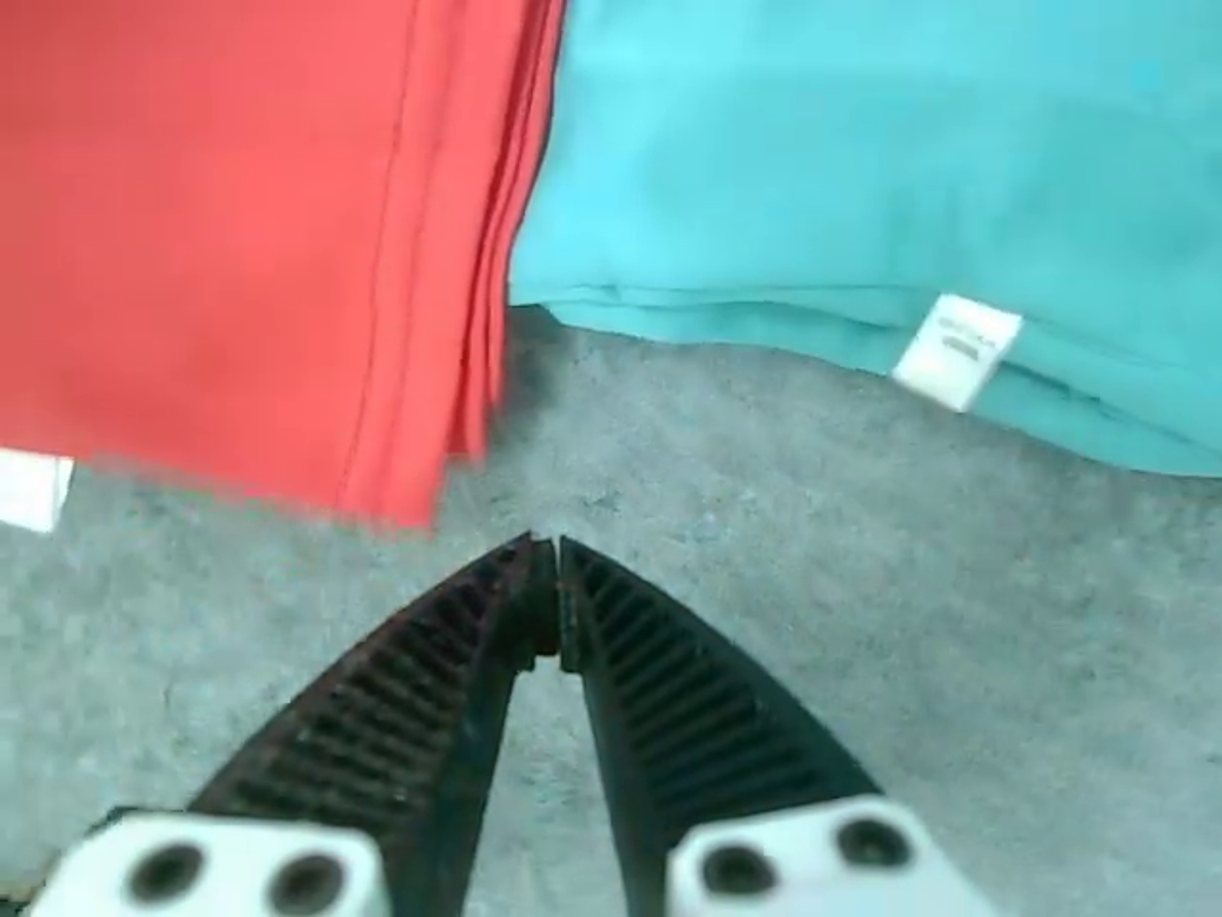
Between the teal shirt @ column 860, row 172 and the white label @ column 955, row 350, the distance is 3.6 centimetres.
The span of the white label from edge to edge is 1.5 centimetres.
